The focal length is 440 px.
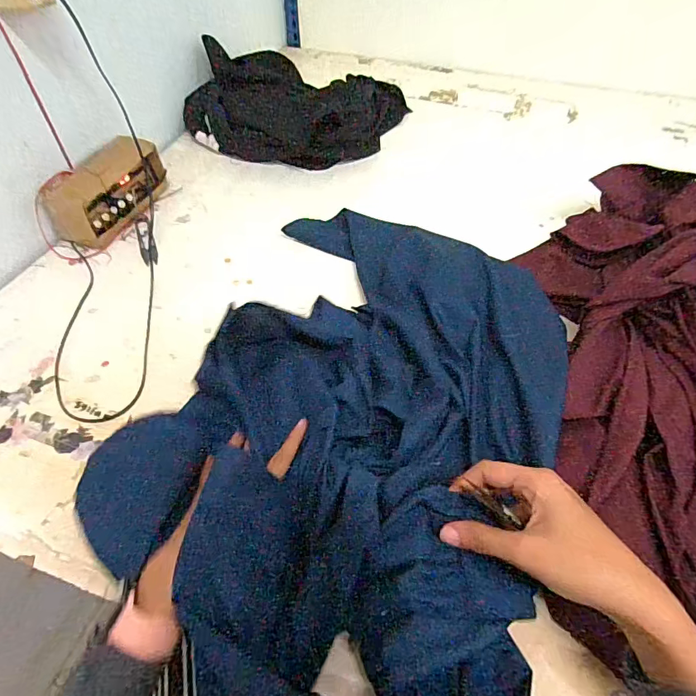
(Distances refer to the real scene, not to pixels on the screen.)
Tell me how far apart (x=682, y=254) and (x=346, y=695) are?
0.562 metres

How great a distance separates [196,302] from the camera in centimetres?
58.6

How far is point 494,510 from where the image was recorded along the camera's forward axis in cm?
32.5

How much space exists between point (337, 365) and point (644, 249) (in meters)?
0.405

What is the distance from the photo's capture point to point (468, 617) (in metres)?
0.333

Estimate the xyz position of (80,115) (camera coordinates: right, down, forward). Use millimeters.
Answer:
(-387, -336, 631)

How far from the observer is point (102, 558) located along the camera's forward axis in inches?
14.16

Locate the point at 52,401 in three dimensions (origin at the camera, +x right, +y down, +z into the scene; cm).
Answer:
(-33.2, 5.9, 49.1)

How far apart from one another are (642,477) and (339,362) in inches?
11.90

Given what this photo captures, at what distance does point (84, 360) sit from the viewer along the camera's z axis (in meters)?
0.525

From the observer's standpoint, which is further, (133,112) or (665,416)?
(133,112)

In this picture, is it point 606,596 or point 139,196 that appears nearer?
point 606,596

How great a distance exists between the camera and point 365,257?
24.62 inches

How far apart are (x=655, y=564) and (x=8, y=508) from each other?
59.0 centimetres

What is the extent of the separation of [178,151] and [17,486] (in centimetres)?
61.2

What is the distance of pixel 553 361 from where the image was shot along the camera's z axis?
0.474m

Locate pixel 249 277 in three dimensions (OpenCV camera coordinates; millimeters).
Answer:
(-140, -101, 619)

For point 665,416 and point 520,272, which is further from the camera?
point 520,272

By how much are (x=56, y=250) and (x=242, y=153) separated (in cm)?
35.7

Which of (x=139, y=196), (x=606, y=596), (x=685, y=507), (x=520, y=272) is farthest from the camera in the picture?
(x=139, y=196)

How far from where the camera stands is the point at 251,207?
71.8 cm

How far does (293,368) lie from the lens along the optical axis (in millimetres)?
459

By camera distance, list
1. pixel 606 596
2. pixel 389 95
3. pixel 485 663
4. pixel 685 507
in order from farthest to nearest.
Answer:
pixel 389 95 → pixel 685 507 → pixel 485 663 → pixel 606 596
